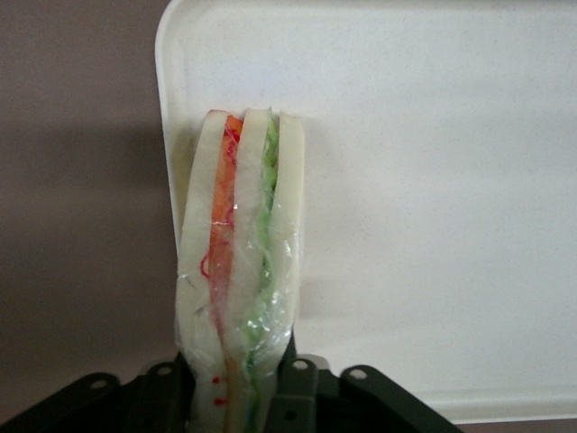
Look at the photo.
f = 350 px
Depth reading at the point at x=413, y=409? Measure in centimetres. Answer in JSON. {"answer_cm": 9.4}
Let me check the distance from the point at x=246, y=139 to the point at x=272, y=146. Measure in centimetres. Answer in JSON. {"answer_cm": 1.3}
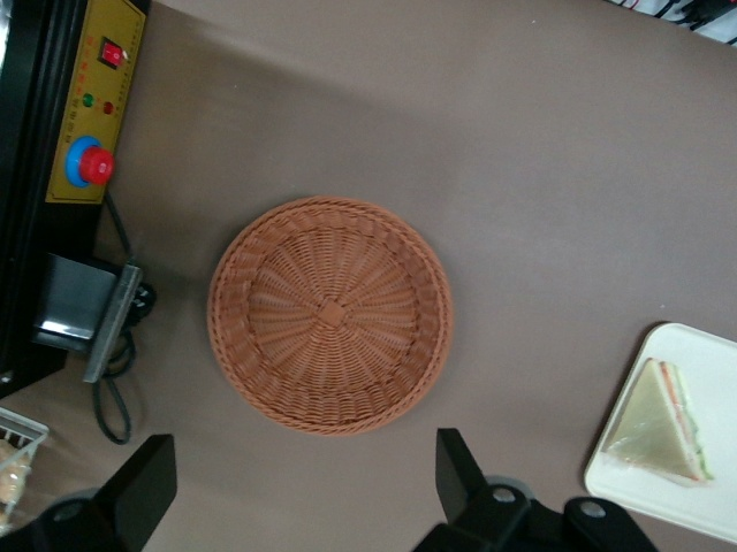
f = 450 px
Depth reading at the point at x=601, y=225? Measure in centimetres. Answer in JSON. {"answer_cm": 56.5}
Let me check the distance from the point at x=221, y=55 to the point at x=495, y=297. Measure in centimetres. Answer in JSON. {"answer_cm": 45.5}
